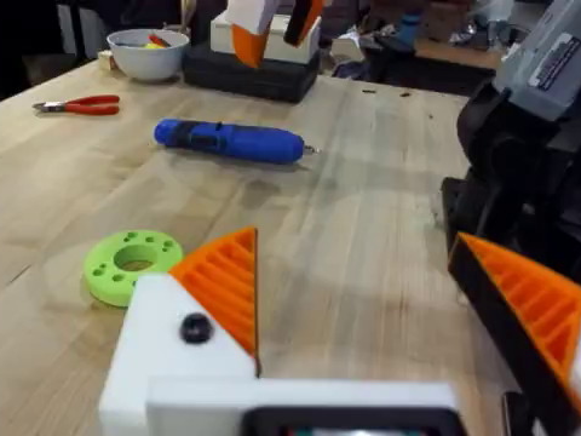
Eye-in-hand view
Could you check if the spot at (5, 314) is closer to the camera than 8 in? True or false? False.
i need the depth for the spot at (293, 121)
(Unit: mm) Around 736 mm.
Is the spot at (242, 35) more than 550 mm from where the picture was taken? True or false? False.
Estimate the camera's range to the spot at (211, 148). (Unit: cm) 59.1 cm, roughly.
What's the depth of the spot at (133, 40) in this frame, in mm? 854 mm from the camera.
